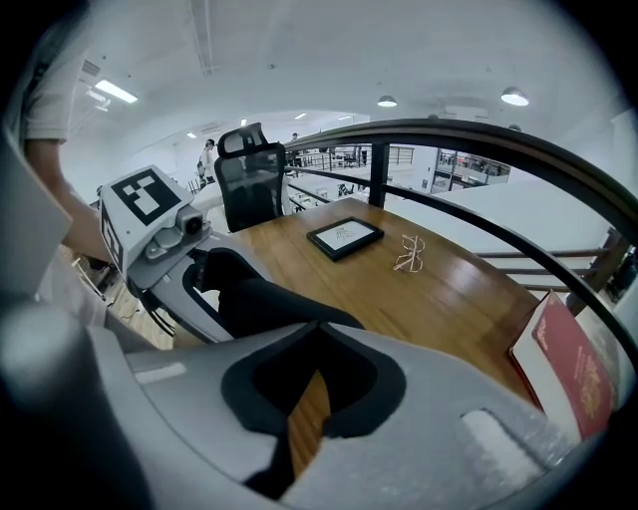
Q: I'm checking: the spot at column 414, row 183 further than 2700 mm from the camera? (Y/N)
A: Y.
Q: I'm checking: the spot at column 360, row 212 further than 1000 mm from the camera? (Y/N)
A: N.
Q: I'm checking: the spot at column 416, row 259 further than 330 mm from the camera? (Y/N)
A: N.
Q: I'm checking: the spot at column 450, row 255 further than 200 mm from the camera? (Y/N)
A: Y.
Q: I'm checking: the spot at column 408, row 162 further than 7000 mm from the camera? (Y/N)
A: N.
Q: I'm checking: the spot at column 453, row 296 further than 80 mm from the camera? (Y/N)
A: Y.
